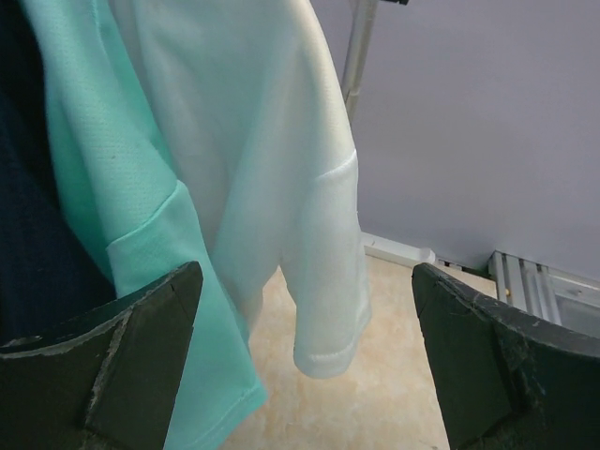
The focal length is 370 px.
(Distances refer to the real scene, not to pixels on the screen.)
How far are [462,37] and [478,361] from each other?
442mm

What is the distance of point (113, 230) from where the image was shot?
4.99 inches

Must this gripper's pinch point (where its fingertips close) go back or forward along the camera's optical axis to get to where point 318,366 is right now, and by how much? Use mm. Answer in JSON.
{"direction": "forward", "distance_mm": 58}

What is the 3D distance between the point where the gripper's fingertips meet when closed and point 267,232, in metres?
0.058

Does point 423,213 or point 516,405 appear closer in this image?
point 516,405

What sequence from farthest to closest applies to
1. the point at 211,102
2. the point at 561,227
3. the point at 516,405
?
the point at 561,227 → the point at 211,102 → the point at 516,405

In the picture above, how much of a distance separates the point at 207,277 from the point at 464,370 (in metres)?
0.107

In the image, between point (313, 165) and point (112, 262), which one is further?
point (313, 165)

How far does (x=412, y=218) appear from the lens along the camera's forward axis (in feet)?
2.026

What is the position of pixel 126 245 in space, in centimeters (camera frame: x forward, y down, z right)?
(12.7, 0.7, -6.2)

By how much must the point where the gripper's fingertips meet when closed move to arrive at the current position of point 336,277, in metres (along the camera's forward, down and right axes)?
(0.041, 0.008, 0.015)

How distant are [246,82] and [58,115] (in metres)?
0.085

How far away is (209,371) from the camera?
0.170m

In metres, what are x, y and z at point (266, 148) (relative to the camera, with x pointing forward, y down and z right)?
(0.179, -0.038, -0.019)

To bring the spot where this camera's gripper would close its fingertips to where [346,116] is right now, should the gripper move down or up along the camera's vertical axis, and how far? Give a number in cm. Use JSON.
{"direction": "up", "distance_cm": 6.8}

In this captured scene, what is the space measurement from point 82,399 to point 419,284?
4.45 inches

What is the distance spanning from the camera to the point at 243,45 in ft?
0.557

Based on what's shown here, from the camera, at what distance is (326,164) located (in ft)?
0.549

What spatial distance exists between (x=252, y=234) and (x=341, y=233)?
0.166ft

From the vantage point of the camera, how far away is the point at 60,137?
12.6cm

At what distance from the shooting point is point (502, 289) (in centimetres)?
58.2

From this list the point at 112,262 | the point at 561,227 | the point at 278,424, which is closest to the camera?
the point at 112,262

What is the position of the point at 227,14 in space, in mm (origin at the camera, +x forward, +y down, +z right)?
(167, -97, -36)

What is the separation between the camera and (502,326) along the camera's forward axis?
0.272ft

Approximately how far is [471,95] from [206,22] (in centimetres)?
39.6

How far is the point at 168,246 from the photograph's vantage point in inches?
5.40

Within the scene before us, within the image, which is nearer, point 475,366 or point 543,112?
point 475,366
